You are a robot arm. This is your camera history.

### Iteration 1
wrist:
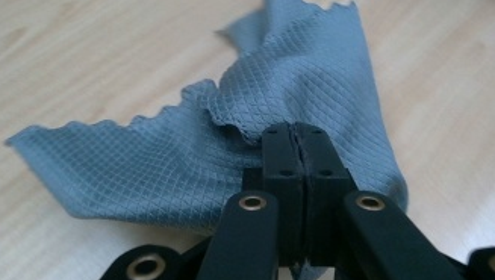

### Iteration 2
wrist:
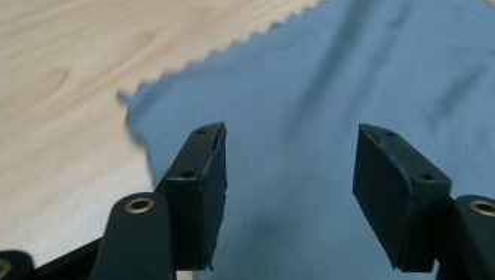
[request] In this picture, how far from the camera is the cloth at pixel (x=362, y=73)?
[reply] 17.7cm
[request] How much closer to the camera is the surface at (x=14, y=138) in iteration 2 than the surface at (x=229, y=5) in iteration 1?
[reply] 7.0cm
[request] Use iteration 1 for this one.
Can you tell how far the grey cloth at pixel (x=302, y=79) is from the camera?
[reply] 14.2cm
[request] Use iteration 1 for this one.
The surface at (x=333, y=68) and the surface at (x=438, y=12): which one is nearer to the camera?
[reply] the surface at (x=333, y=68)
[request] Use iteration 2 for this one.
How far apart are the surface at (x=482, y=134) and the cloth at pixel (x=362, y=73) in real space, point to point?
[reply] 6.6cm
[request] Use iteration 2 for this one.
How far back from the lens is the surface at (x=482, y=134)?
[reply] 15.7cm
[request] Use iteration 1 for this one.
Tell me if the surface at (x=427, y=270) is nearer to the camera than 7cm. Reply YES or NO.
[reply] YES
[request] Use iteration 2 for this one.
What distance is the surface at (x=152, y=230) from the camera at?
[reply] 6.2cm
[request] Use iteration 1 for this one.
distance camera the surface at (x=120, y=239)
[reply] 14.5cm
